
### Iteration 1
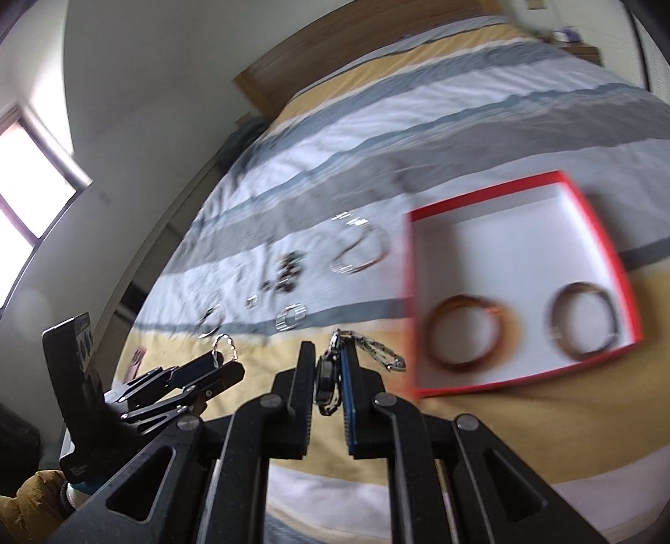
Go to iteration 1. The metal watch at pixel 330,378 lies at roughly 0.103 meters from the camera.

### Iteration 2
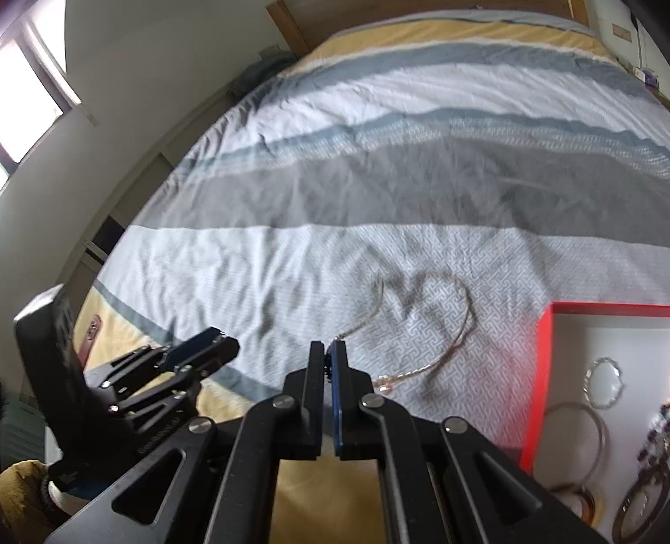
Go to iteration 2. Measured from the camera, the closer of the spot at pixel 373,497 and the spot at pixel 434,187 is the spot at pixel 373,497.
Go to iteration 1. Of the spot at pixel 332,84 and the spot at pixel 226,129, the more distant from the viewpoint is the spot at pixel 226,129.
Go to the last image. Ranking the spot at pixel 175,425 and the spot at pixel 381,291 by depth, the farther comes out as the spot at pixel 381,291.
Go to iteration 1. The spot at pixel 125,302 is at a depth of 1.151 meters.
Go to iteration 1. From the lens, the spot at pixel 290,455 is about 0.063 meters away.
